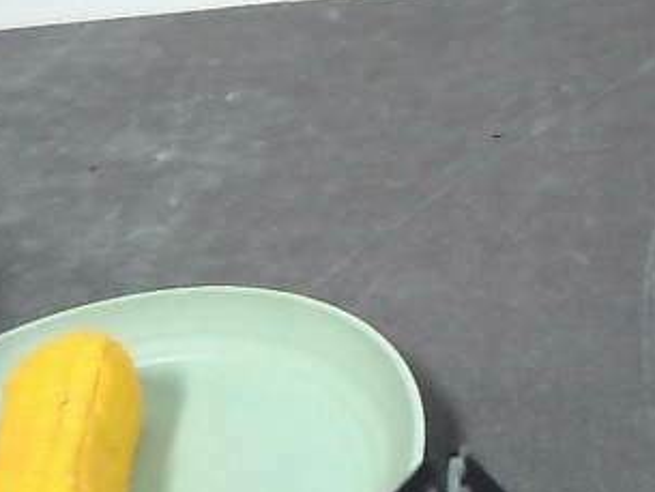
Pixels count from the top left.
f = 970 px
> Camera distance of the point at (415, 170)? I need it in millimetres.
Looks like 496 mm.
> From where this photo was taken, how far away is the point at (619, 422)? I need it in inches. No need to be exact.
Around 12 in.
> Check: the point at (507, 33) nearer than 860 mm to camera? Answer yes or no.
Yes.
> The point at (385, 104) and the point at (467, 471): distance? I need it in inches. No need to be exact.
Around 18 in.
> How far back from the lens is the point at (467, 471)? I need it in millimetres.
Roughly 122 mm.
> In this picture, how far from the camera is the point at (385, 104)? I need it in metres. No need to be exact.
Estimated at 0.58 m.
